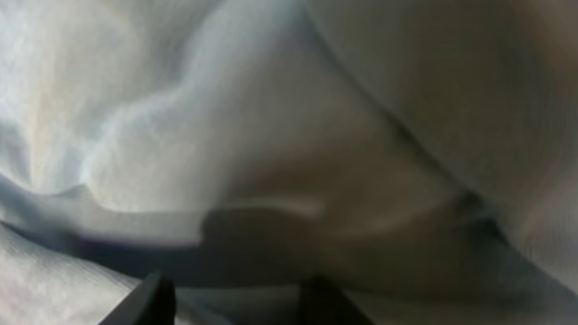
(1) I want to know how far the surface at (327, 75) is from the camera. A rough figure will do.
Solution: 0.10 metres
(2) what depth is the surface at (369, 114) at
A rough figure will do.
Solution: 0.10 metres
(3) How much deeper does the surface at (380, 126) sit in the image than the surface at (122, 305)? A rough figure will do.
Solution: 0.03 metres
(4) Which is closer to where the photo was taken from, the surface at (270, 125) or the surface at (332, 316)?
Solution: The surface at (332, 316)
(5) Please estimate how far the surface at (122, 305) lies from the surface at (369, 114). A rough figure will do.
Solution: 0.07 metres
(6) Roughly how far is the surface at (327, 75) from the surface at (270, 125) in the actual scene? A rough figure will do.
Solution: 0.02 metres
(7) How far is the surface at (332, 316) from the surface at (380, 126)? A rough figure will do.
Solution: 0.05 metres
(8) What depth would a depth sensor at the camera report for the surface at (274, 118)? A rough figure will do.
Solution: 0.10 metres
